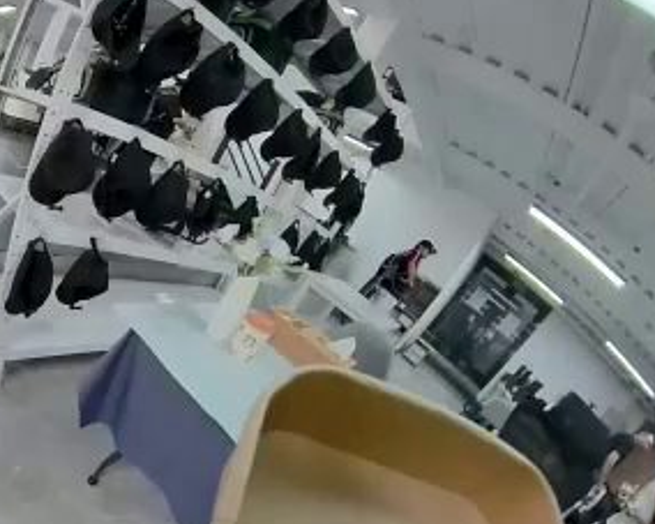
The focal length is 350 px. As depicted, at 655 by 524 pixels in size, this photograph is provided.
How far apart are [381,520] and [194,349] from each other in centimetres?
72.8

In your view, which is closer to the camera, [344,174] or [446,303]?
[344,174]

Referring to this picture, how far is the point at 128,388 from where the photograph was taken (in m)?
0.753

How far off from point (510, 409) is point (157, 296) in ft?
11.716

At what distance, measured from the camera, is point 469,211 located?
19.054 feet

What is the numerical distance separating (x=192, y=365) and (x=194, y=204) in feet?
2.802

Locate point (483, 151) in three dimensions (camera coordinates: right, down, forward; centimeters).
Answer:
(187.7, -137.1, 455.5)

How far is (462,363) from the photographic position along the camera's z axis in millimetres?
6224

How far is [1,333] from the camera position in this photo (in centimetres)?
82.9

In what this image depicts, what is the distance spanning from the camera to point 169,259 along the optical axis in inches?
55.38

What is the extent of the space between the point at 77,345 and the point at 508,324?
6.503 metres

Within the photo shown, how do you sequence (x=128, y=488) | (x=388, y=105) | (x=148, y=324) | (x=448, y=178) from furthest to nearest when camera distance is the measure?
(x=448, y=178), (x=388, y=105), (x=128, y=488), (x=148, y=324)

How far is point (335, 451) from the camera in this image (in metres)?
0.152

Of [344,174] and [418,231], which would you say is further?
[418,231]

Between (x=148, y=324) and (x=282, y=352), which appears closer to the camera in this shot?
(x=148, y=324)

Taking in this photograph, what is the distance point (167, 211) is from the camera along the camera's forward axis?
116.6 cm

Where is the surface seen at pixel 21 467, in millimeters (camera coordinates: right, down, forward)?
(-933, 589, 668)

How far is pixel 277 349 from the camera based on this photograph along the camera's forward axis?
1100 mm

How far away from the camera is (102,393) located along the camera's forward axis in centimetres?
72.8

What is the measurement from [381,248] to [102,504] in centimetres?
542.1

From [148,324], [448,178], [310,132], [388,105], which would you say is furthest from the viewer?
[448,178]

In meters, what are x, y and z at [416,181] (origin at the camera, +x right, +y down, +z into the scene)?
(1.354, -1.239, 5.845)

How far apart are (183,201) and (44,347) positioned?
77.2 centimetres
